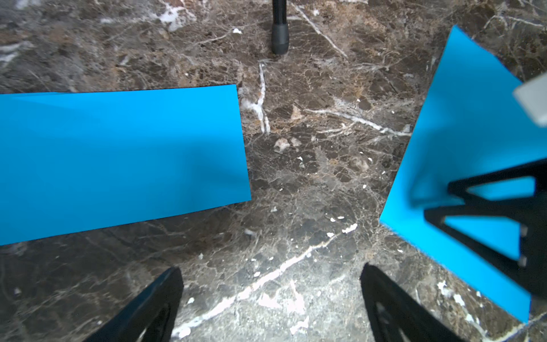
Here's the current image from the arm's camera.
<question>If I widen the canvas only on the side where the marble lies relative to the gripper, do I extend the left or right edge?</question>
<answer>Right</answer>
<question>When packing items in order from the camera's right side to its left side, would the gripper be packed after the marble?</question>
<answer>Yes</answer>
